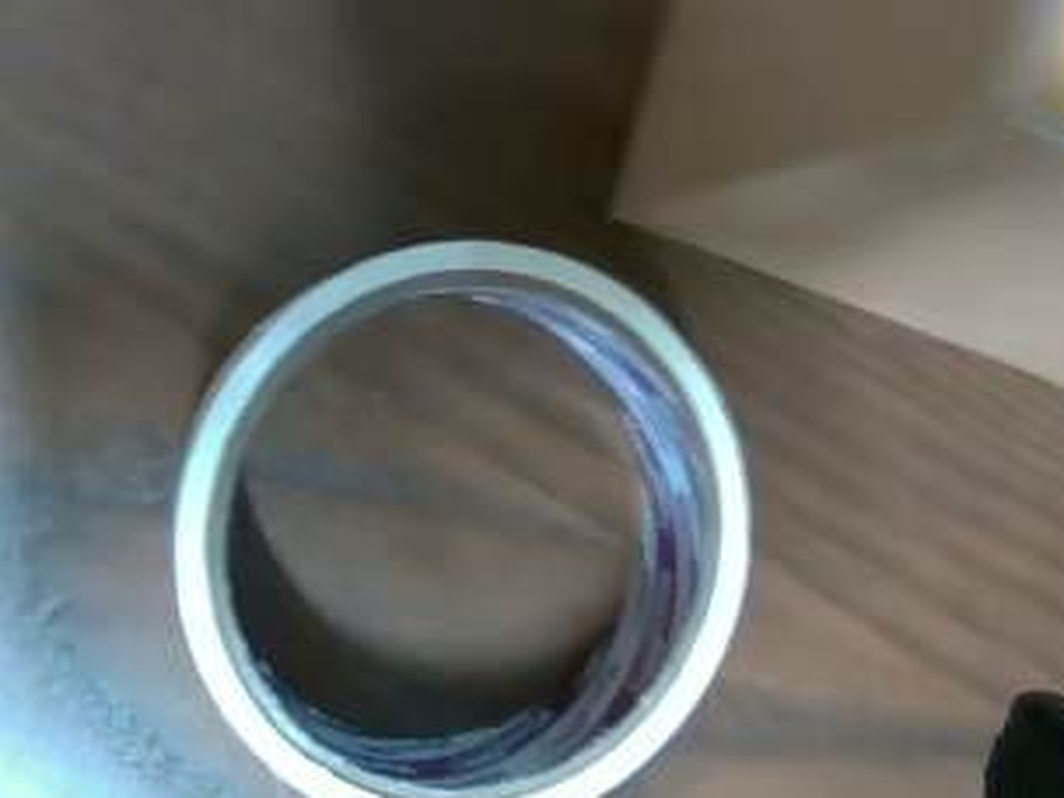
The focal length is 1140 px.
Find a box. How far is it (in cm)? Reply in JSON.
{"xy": [852, 155], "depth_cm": 13.3}
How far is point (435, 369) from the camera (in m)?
0.195
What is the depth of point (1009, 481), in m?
0.228
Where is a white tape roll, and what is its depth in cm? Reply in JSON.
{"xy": [488, 782], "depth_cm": 17.9}
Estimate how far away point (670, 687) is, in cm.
17.9
